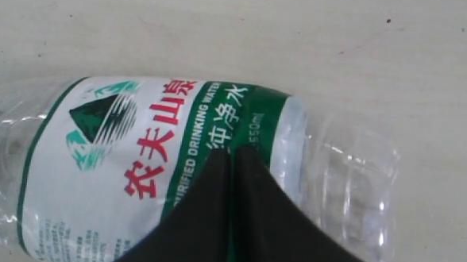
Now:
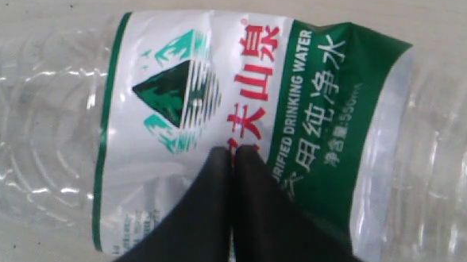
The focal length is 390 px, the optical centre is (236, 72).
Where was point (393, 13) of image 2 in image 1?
[273, 49]
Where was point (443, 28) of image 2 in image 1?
[307, 58]
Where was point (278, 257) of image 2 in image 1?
on the gripper
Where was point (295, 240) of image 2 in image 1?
on the gripper
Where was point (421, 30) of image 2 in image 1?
[292, 60]
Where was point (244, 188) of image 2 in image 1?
on the gripper
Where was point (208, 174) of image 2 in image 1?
on the gripper
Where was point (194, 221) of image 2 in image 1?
on the gripper
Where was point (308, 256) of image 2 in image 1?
on the gripper
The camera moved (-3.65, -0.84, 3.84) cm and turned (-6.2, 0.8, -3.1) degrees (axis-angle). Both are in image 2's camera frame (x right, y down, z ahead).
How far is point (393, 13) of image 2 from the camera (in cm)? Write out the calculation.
In image 1: (273, 49)
Lens distortion: small
Without the rotation = (273, 49) rotated by (6.2, -0.8, 3.1) degrees = (270, 8)
Shift in x = 270 − 393 = -123 px
Pixels from centre = 270 − 236 = 34 px
Depth = (focal length × move right − pixels from centre × move ahead) / shift = (390 × (-3.65) − 34 × 3.84) / (-123) = (-1423.5 − 130.56) / (-123) = -1554.06 / (-123) = 12.6 cm
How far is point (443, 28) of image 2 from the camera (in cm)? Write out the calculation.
In image 1: (307, 58)
Lens distortion: small
Without the rotation = (307, 58) rotated by (6.2, -0.8, 3.1) degrees = (304, 19)
Shift in x = 304 − 443 = -139 px
Pixels from centre = 304 − 236 = 68 px
Depth = (focal length × move right − pixels from centre × move ahead) / shift = (390 × (-3.65) − 68 × 3.84) / (-139) = (-1423.5 − 261.12) / (-139) = -1684.62 / (-139) = 12.1 cm
